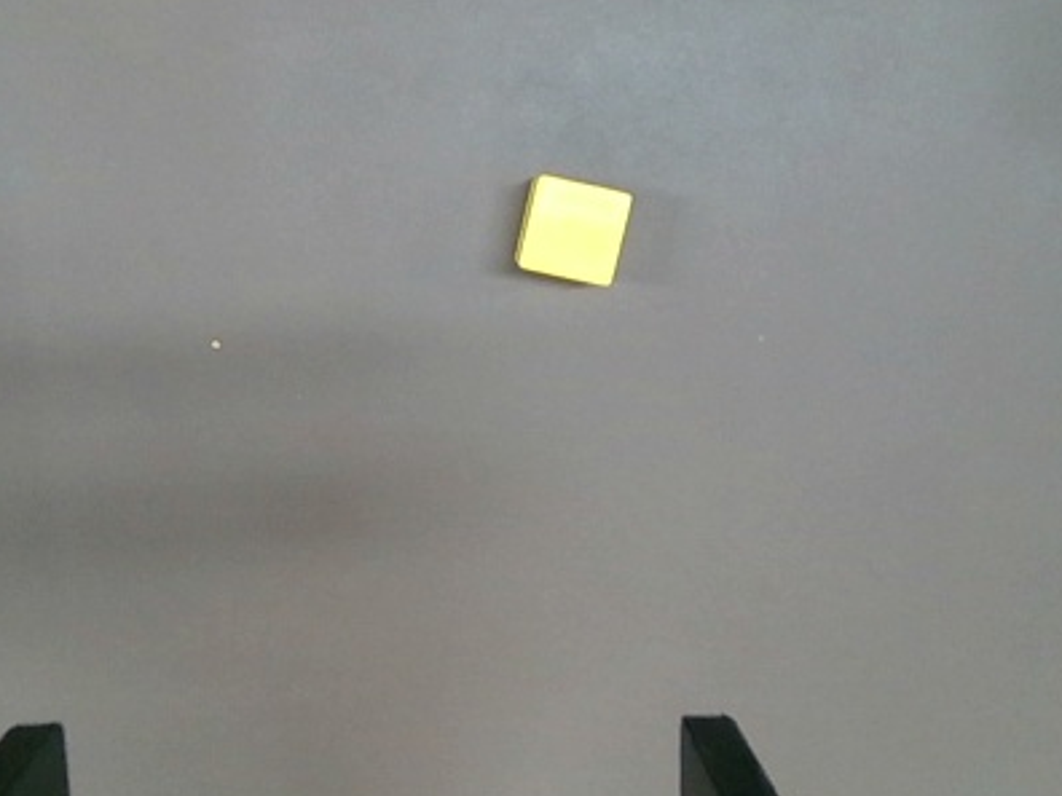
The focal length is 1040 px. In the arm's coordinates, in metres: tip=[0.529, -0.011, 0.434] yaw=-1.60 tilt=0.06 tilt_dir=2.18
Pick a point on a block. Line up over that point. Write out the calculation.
Block: at (575, 226)
Going straight down, the gripper lands at: (453, 349)
Gap right in the image ≈ 0.066 m
Gap up in the image ≈ 0.071 m
Image right, in the arm's axes = (cos(yaw), sin(yaw)) = (cos(-1.60), sin(-1.60)) = (-0.029, -1.000)
Image up, in the arm's axes = (-sin(yaw), cos(yaw)) = (1.000, -0.029)
Move = gap right × image right + gap up × image up = 0.066 × (-0.029, -1.000) + 0.071 × (1.000, -0.029) = (0.069, -0.068) m
Target = tip + move = (0.529, -0.011) + (0.069, -0.068) = (0.598, -0.079) m
Distance to move = √(0.069² + (-0.068)²) = 0.097 m
Lined up before moving (within 0.02 m)? 0.097 ≥ 0.02, so no
